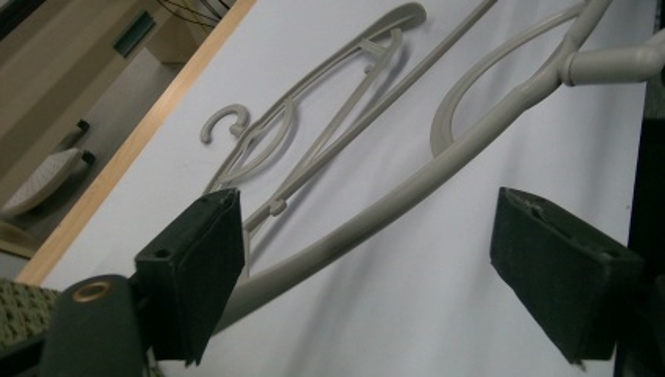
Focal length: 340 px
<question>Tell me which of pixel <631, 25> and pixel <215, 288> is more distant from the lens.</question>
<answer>Pixel <631, 25></answer>
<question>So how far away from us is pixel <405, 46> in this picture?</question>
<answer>Approximately 0.359 m</answer>
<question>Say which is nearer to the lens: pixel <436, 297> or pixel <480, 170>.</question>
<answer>Pixel <436, 297></answer>
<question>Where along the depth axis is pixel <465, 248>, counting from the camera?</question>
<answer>Approximately 0.228 m</answer>
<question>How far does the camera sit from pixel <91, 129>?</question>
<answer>Approximately 1.816 m</answer>
